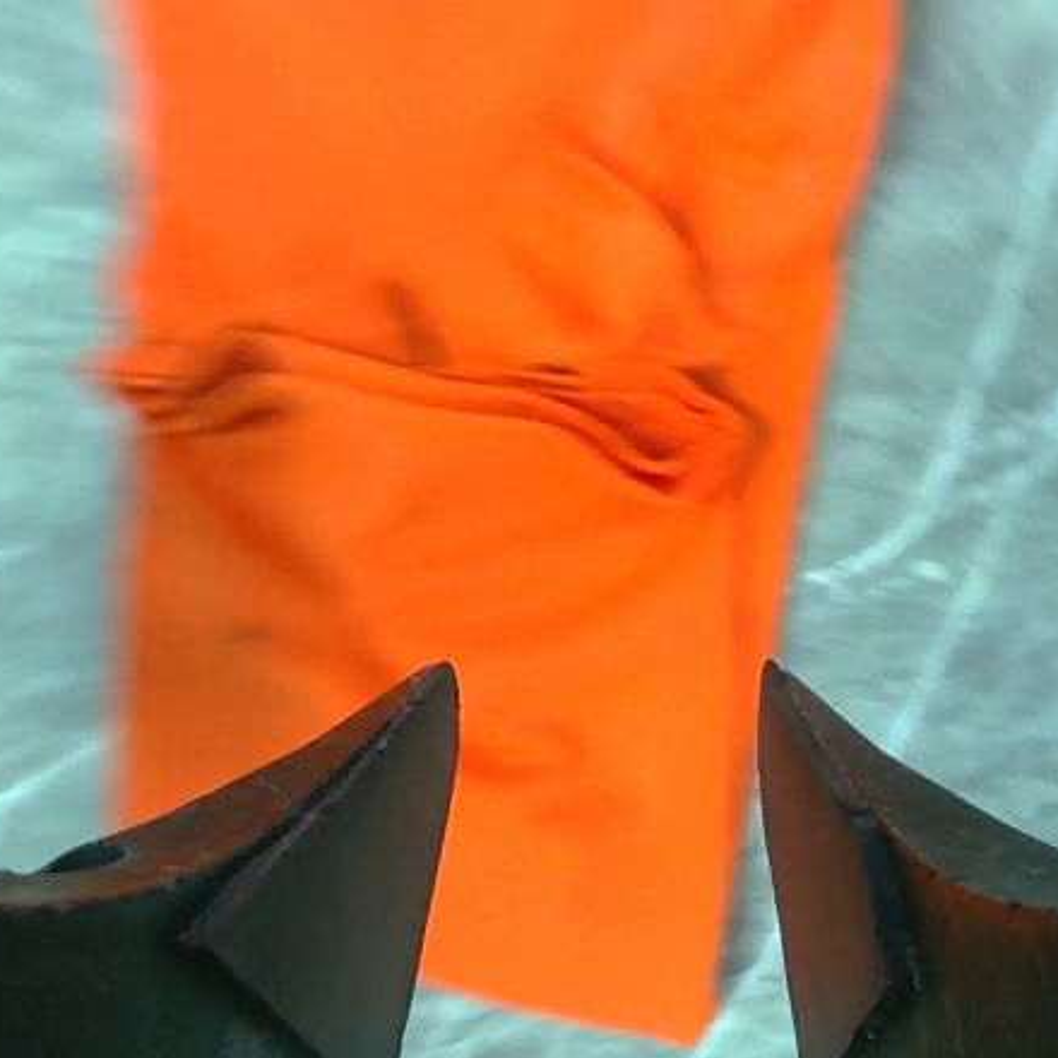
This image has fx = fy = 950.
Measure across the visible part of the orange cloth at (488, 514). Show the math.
True span ≈ 20.0 cm
Opposite edges: (130, 507), (791, 520)
Span in pixels = sqrt((791 - 130)^2 + (520 - 507)^2) = 661 px
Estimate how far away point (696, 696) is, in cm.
26.4
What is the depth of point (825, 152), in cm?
22.9
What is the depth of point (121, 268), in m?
0.286
